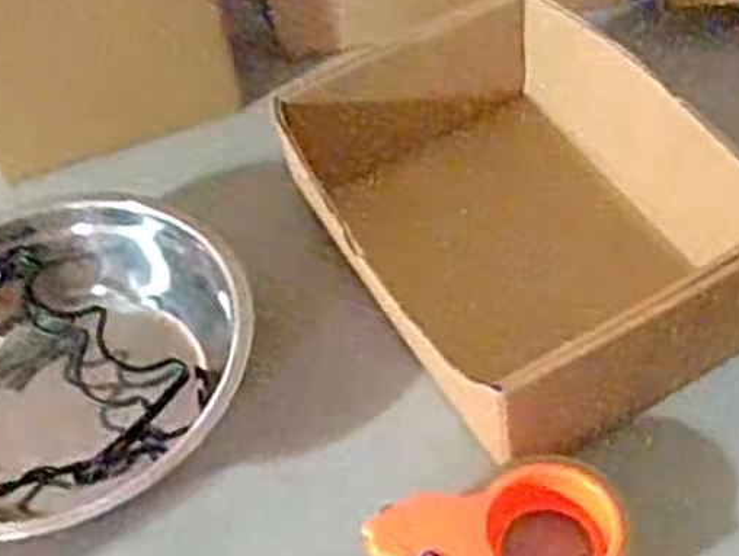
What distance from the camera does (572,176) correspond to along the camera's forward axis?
2.652ft

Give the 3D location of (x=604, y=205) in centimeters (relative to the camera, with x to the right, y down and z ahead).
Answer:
(17.8, -5.5, 80.4)

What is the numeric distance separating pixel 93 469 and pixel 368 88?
328 mm

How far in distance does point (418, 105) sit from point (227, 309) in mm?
225

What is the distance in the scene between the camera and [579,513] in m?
0.604

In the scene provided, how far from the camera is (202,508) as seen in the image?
27.98 inches

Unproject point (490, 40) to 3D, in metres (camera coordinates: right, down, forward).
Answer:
(0.091, -0.177, 0.802)

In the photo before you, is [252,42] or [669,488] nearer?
[669,488]

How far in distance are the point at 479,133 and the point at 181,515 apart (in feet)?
1.155

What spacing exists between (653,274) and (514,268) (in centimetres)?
10.5

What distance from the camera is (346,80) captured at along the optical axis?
78.2 cm

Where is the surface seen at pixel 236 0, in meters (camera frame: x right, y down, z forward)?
(-0.107, -0.224, 0.887)

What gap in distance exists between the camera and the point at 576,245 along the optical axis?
2.656ft

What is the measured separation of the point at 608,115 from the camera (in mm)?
810

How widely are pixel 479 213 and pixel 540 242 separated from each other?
0.170ft

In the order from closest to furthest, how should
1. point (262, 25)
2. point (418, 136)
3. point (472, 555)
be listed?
1. point (472, 555)
2. point (418, 136)
3. point (262, 25)

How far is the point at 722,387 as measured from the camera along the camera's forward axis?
666 mm

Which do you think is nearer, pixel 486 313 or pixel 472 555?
pixel 472 555

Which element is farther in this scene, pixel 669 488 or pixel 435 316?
pixel 435 316

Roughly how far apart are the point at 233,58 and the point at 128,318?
0.265 m

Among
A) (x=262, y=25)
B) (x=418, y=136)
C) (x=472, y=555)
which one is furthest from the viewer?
(x=262, y=25)

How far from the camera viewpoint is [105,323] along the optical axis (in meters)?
0.752

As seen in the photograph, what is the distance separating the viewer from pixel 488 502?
23.88 inches
